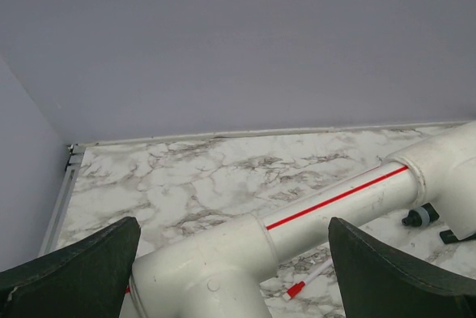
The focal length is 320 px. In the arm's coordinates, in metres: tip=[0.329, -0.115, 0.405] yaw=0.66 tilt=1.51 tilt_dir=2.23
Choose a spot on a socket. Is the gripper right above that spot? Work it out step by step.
Socket: pixel (465, 185)
Spot straight below the gripper: (234, 225)
Offset right in the picture ≈ 0.118 m
Offset up in the picture ≈ 0.023 m
Picture right, in the arm's axes = (cos(yaw), sin(yaw)) = (cos(0.66), sin(0.66)) = (0.790, 0.613)
Picture up, in the arm's axes = (-sin(yaw), cos(yaw)) = (-0.613, 0.790)
Move = offset right × picture right + offset up × picture up = 0.118 × (0.790, 0.613) + 0.023 × (-0.613, 0.790) = (0.079, 0.091) m
Goal = tip + move = (0.329, -0.115) + (0.079, 0.091) = (0.408, -0.024) m
Length of the move = √(0.079² + 0.091²) = 0.121 m
Lined up (within 0.02 m)? 0.121 ≥ 0.02, so no
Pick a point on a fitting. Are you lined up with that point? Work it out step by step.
Fitting: pixel (210, 287)
Spot straight below the gripper: (234, 225)
Offset right in the picture ≈ -0.009 m
Offset up in the picture ≈ -0.030 m
Picture right, in the arm's axes = (cos(yaw), sin(yaw)) = (cos(0.66), sin(0.66)) = (0.790, 0.613)
Picture up, in the arm's axes = (-sin(yaw), cos(yaw)) = (-0.613, 0.790)
Move = offset right × picture right + offset up × picture up = -0.009 × (0.790, 0.613) + (-0.030) × (-0.613, 0.790) = (0.011, -0.029) m
Goal = tip + move = (0.329, -0.115) + (0.011, -0.029) = (0.340, -0.144) m
Length of the move = √(0.011² + (-0.029)²) = 0.031 m
Lined up (within 0.02 m)? 0.031 ≥ 0.02, so no
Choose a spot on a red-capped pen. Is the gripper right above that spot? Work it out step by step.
Red-capped pen: pixel (308, 281)
Spot straight below the gripper: (234, 225)
Offset right in the picture ≈ 0.108 m
Offset up in the picture ≈ 0.111 m (measured in the arm's xy plane; from this camera angle, the point appears below the landing spot)
Picture right, in the arm's axes = (cos(yaw), sin(yaw)) = (cos(0.66), sin(0.66)) = (0.790, 0.613)
Picture up, in the arm's axes = (-sin(yaw), cos(yaw)) = (-0.613, 0.790)
Move = offset right × picture right + offset up × picture up = 0.108 × (0.790, 0.613) + 0.111 × (-0.613, 0.790) = (0.017, 0.154) m
Goal = tip + move = (0.329, -0.115) + (0.017, 0.154) = (0.346, 0.039) m
Length of the move = √(0.017² + 0.154²) = 0.155 m
Lined up (within 0.02 m)? 0.155 ≥ 0.02, so no
